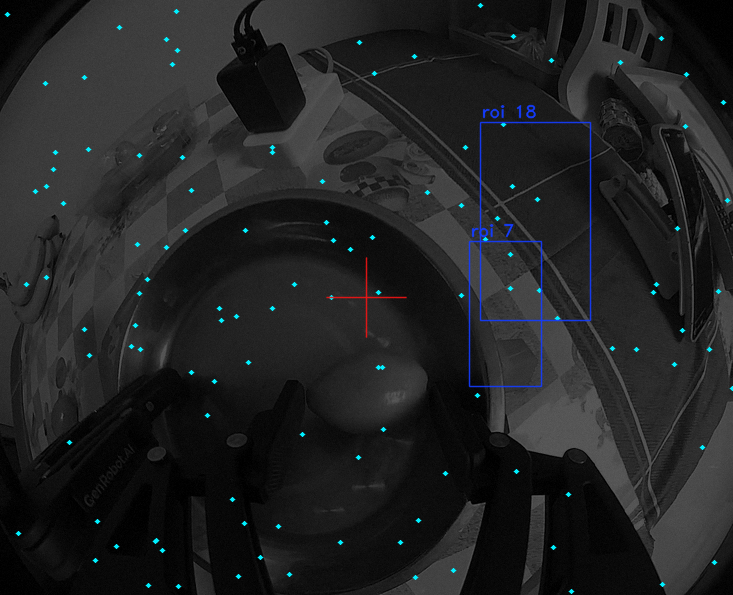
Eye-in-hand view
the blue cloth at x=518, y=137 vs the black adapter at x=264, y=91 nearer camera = black adapter
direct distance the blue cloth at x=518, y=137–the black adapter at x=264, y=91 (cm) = 19.9
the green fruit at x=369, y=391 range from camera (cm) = 9.8
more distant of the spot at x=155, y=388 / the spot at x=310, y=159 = spot at x=310, y=159
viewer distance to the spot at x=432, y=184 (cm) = 16.9
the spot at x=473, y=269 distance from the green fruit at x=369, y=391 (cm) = 9.4
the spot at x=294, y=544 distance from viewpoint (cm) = 11.7
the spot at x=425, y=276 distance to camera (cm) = 12.8
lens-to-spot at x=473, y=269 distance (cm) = 14.9
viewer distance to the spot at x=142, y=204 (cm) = 22.1
